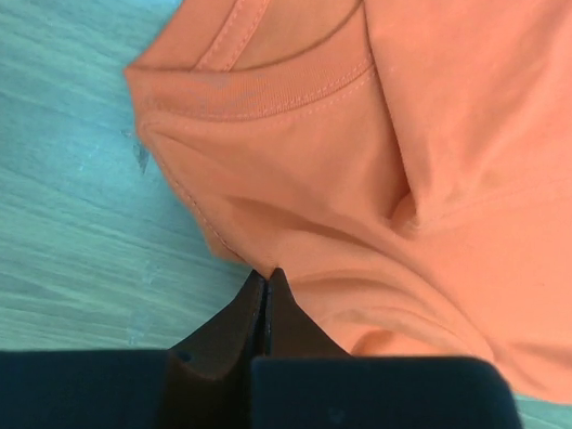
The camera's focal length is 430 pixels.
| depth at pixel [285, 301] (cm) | 11 |
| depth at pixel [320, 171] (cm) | 19 |
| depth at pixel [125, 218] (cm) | 19 |
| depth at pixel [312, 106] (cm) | 18 |
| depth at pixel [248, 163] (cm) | 18 |
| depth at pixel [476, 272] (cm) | 22 |
